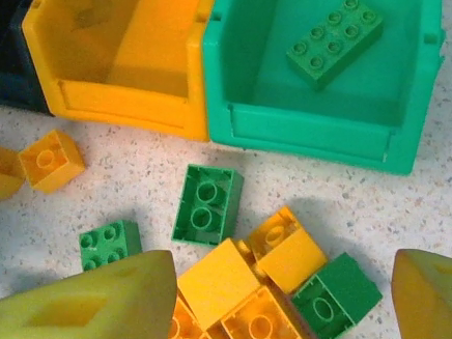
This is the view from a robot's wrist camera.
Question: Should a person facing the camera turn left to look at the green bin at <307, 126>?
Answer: yes

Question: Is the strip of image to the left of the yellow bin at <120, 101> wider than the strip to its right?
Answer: no

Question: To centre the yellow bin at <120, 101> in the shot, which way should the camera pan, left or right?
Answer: left

